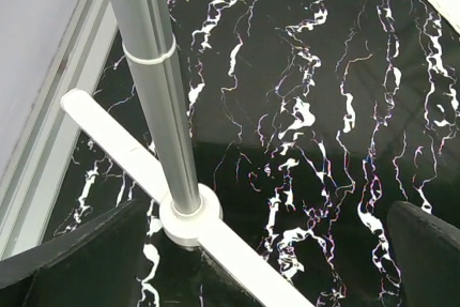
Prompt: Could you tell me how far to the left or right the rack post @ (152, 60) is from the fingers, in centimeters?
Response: I'd say 5 cm left.

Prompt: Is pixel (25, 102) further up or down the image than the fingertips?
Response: In the image, pixel (25, 102) appears further up.

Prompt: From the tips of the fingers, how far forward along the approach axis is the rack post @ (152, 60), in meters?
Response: Still 0.07 m.

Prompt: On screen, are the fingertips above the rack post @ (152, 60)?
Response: No.

